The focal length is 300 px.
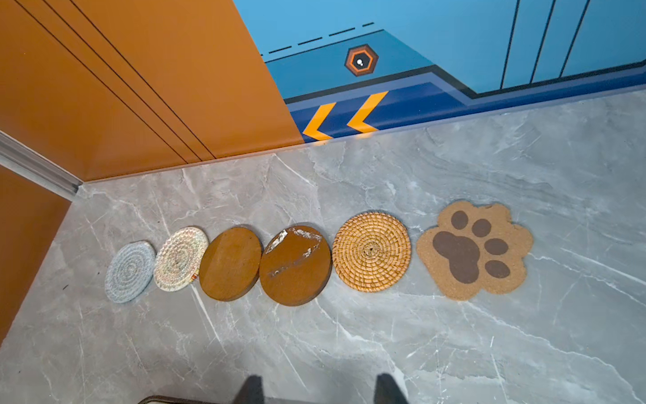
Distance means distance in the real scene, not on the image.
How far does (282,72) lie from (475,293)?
381 mm

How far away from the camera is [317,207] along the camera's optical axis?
0.470 m

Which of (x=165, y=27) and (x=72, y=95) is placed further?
(x=72, y=95)

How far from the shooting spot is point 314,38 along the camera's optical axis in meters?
0.411

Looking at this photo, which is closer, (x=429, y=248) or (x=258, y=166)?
(x=429, y=248)

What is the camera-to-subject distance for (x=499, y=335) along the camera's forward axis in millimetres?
314

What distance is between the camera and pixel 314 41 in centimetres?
41.4

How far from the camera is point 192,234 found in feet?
1.700

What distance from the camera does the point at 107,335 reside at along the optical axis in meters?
0.482

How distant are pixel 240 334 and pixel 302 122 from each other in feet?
1.102

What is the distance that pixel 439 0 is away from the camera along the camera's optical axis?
0.361 m

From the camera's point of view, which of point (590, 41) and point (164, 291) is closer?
point (590, 41)

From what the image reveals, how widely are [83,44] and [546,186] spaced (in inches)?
25.80

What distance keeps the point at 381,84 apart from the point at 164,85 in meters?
0.343

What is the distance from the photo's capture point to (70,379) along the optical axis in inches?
18.24

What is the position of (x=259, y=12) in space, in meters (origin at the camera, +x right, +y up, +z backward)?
(-0.080, 0.220, -0.389)

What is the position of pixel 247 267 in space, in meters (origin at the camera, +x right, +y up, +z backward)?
(-0.112, -0.093, -0.444)

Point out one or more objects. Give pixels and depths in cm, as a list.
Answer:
- paw coaster (476, 251): 35.6 cm
